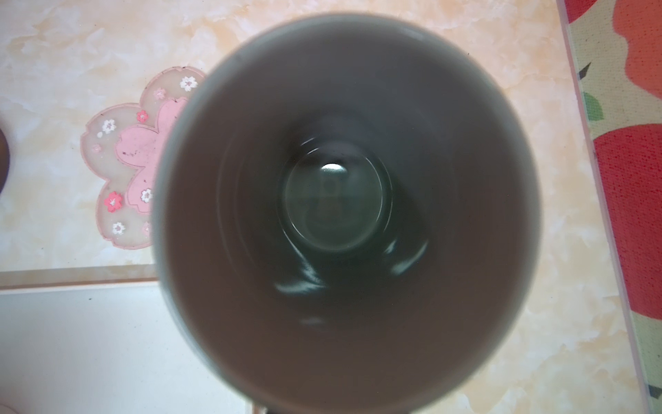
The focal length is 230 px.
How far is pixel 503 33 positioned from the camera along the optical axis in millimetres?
244

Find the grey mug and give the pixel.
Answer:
[344,200]

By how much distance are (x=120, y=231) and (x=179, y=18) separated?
19.3 cm

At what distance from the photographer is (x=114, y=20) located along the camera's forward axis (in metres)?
0.22

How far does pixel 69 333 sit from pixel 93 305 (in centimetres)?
2.3

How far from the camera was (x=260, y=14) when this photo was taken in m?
0.23

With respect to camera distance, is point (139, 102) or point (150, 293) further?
point (139, 102)

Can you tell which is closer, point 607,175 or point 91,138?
point 91,138

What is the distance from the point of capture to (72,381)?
0.552 feet

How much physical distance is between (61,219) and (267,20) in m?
0.24

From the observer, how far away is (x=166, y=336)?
176 millimetres

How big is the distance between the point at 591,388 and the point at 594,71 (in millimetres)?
323

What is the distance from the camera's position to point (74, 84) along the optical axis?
0.21 m

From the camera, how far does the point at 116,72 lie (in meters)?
0.21

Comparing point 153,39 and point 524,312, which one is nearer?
point 524,312

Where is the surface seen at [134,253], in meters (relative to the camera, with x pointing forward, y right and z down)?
(0.187, -0.161, 0.042)

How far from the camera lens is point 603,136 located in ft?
0.90

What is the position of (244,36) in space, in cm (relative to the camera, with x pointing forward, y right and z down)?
(22.5, -8.7, -14.7)
